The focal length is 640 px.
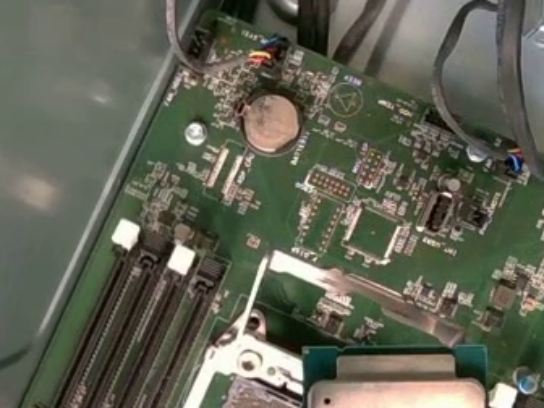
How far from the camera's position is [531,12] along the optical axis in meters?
0.145

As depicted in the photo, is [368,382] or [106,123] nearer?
[368,382]

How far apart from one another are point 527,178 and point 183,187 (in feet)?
0.402

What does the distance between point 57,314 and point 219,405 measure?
0.213 feet

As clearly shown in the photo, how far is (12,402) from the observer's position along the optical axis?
232 mm

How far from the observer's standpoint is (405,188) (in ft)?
0.737

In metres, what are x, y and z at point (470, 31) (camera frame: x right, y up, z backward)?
(0.076, 0.066, -0.236)

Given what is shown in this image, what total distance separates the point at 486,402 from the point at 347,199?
0.097 metres

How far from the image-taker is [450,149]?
0.732 feet

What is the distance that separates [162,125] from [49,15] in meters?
0.090

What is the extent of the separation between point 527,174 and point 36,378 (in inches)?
7.41

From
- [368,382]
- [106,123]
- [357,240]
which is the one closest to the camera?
[368,382]

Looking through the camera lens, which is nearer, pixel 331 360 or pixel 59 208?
pixel 331 360

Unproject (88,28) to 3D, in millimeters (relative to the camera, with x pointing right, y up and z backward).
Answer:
(-46, 45, -165)

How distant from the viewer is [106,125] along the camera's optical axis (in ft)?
0.674

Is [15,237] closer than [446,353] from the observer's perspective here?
No

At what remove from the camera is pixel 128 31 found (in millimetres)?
189

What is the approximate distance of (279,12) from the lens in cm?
24.6

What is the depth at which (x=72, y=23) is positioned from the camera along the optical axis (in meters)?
0.155

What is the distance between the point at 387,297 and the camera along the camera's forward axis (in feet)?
0.739

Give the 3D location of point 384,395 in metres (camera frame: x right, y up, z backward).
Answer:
(0.026, -0.044, -0.147)

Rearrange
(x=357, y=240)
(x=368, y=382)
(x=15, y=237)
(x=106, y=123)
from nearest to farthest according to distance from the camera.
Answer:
(x=368, y=382) → (x=15, y=237) → (x=106, y=123) → (x=357, y=240)

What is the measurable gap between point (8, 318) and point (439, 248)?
0.141 meters
